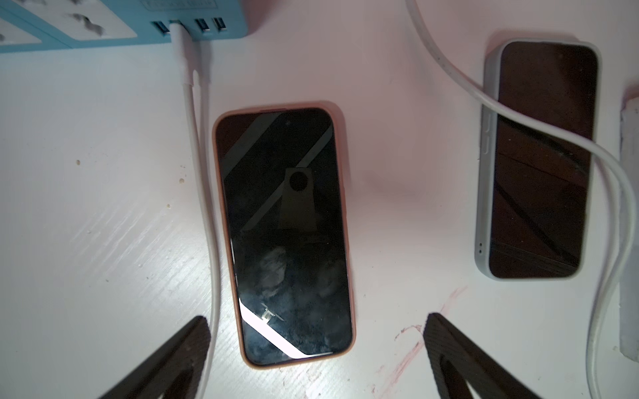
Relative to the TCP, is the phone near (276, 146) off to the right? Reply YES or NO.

NO

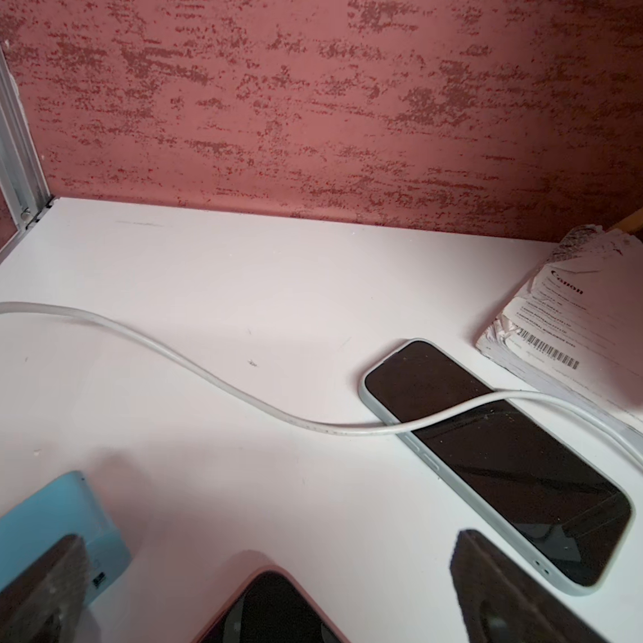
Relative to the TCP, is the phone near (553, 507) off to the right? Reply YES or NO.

YES

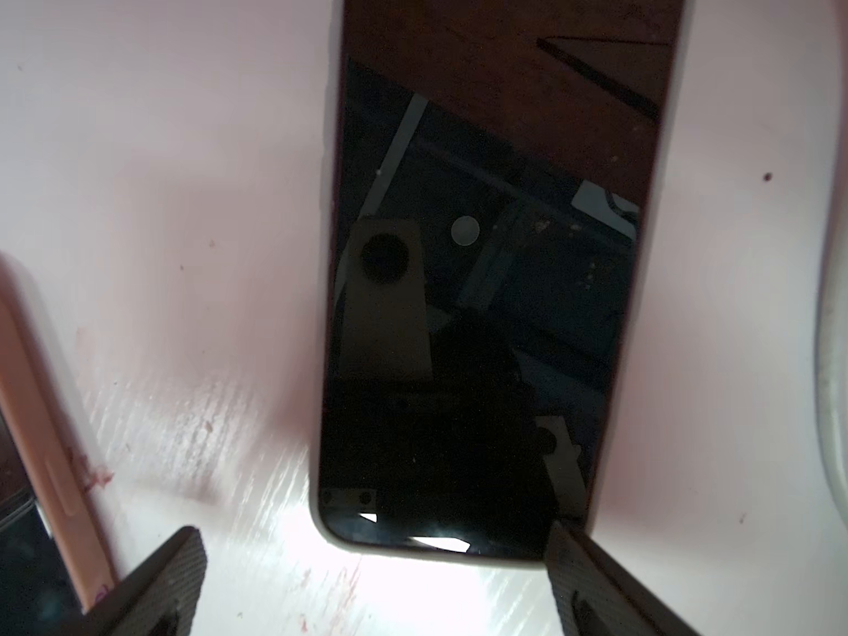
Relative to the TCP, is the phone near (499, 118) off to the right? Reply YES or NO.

YES

